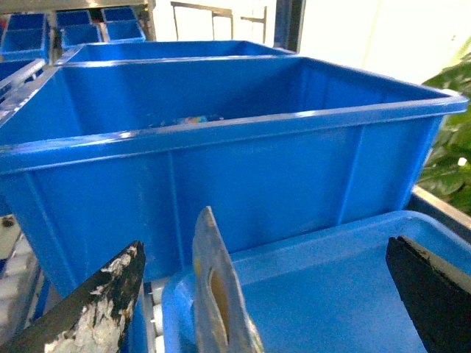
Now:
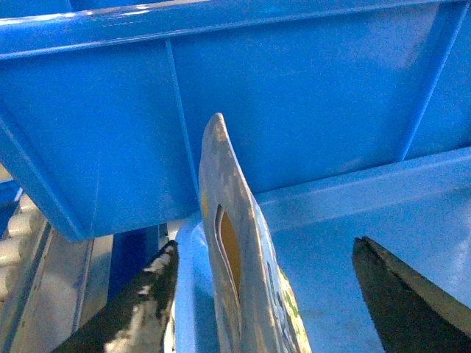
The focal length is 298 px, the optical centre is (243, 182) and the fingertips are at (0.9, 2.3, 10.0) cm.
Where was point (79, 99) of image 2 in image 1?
[98, 190]
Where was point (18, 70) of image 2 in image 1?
[60, 172]
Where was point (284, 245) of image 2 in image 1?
[251, 295]
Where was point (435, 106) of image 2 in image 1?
[357, 185]
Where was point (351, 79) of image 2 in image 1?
[296, 171]
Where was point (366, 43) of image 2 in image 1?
[304, 149]
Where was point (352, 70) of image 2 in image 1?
[296, 166]
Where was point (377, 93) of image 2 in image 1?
[314, 179]
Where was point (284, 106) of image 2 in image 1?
[250, 191]
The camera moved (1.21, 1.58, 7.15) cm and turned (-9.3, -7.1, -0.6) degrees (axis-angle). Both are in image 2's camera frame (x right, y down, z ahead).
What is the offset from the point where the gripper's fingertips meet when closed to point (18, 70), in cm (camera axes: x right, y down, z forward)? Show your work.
Same point in image 1: (60, 172)
Lens distortion: small
With the camera's turn undone = (60, 172) rotated by (9.3, 7.1, 0.6) degrees = (105, 123)
Disparity in x = 105 - 18 = 87 px
Pixels from centre = 105 - 243 = -138 px
Depth = (focal length * move right - pixels from centre * move ahead) / disparity = (298 * 1.21 - (-138) * 7.15) / 87 = (360.58 - (-986.7)) / 87 = 1347.28 / 87 = 15.5 cm
Right of the camera: about -11.9 cm
Down from the camera: about -6.0 cm
Offset = (right, down, depth) - fingertips = (-11.9, -6.0, 15.5) - (0.9, 2.3, 10.0) = (-12.8, -8.3, 5.5) cm
Is that point where the fingertips would close? no
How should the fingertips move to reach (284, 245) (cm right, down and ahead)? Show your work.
Same point in image 1: (251, 295)
Lens distortion: small
With the camera's turn undone = (251, 295) rotated by (9.3, 7.1, 0.6) degrees = (286, 244)
Disparity in x = 286 - 284 = 2 px, too small to triangulate
Depth: about 25.1 cm
Right of the camera = (x - centre x) * depth / focal length = (284 - 243) * 25.1 / 298 = 3.5 cm
Down from the camera = (y - centre y) * depth / focal length = (245 - 182) * 25.1 / 298 = 5.3 cm
Offset = (right, down, depth) - fingertips = (3.5, 5.3, 25.1) - (0.9, 2.3, 10.0) = (2.6, 3.0, 15.1) cm
Is that point where the fingertips would close? no
